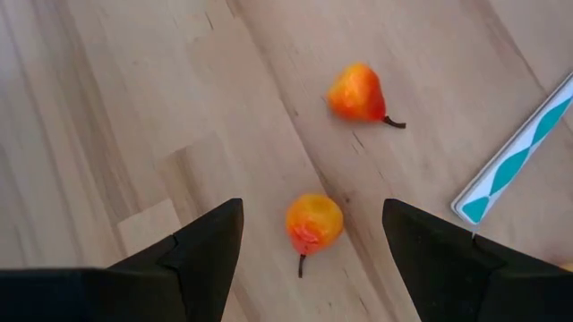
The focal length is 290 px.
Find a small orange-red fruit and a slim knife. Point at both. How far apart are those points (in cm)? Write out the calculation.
Small orange-red fruit: at (312, 223), depth ≈ 14.9 cm
Slim knife: at (517, 153), depth ≈ 15.3 cm
Offset in the image plane ≈ 11.5 cm
Depth offset = 15.3 - 14.9 = 0.4 cm
Total distance = sqrt(offset in the image plane^2 + depth offset^2) = sqrt(11.5^2 + 0.4^2) = 11.5 cm
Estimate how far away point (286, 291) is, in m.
0.17
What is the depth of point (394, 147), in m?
0.17
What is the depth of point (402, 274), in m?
0.09
